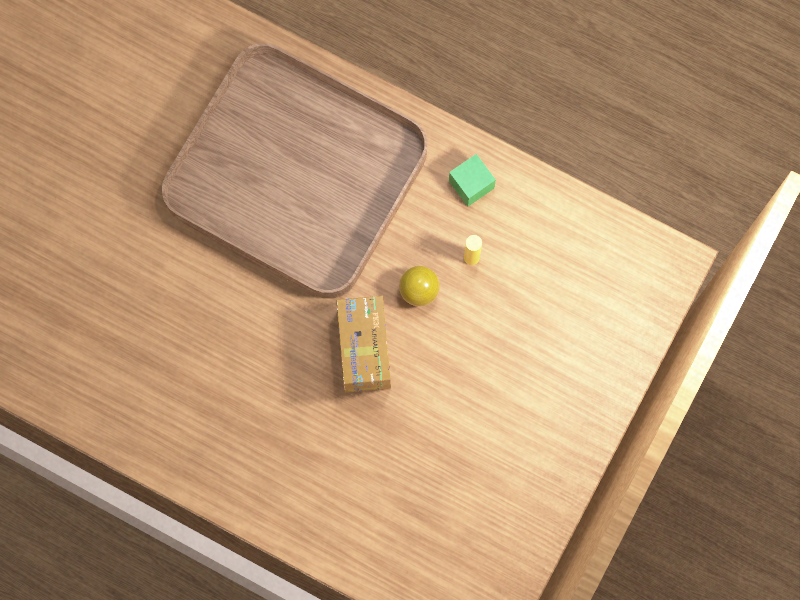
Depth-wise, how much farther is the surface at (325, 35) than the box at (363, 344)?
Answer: 90 cm
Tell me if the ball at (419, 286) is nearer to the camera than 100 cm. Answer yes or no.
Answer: no
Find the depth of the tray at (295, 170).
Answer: 270 cm
